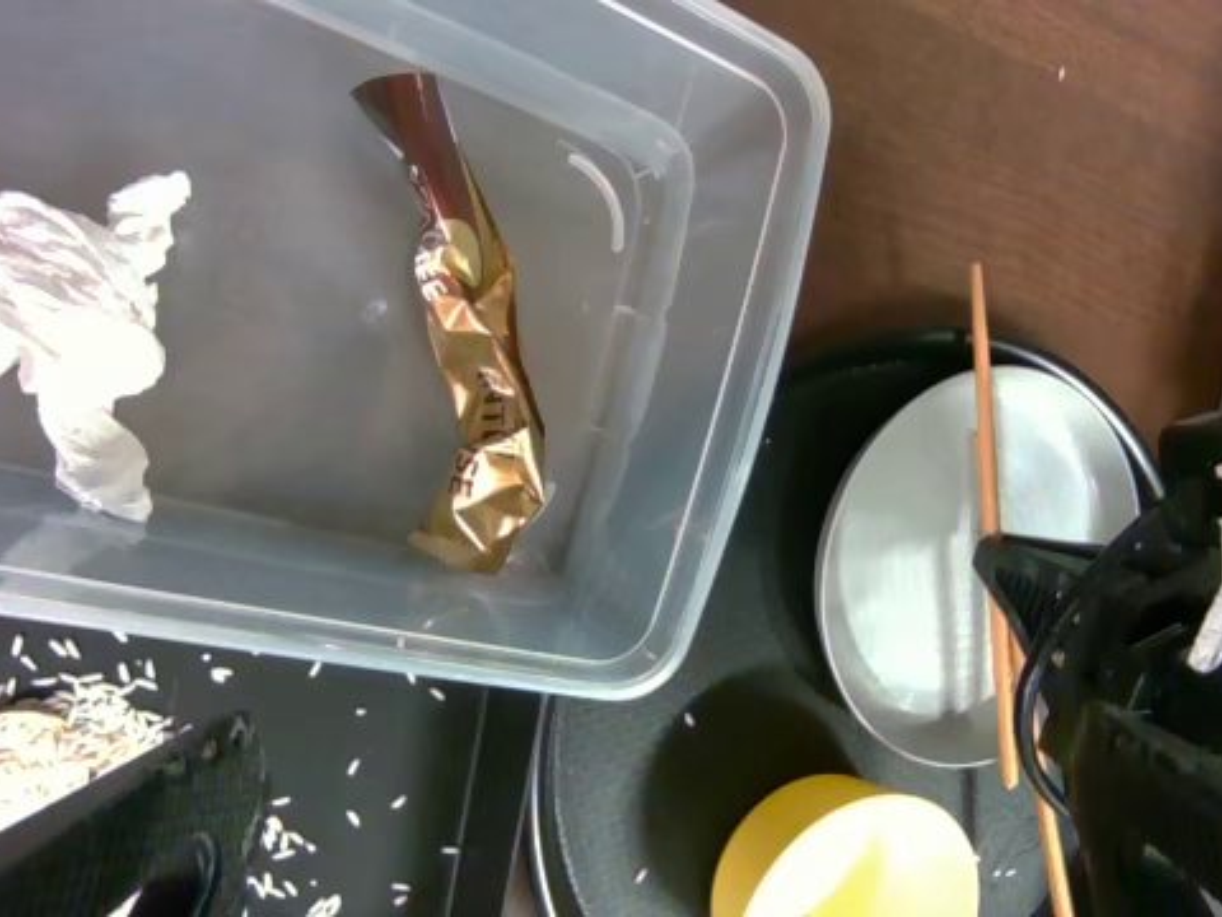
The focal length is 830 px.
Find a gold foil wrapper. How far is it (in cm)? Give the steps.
Position in the image: (477, 383)
Edge pixels: (425, 73), (488, 571)
Apparent span = sqrt((488 - 425)**2 + (571 - 73)**2) = 502 px
True span ~ 15.7 cm
Distance = focal length * true span / apparent span = 830 * 15.7 / 502 = 26.0 cm
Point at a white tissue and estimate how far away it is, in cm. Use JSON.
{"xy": [24, 322], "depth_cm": 21.2}
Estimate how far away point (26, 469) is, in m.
0.250
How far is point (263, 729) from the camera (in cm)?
28.4
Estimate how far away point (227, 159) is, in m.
0.264
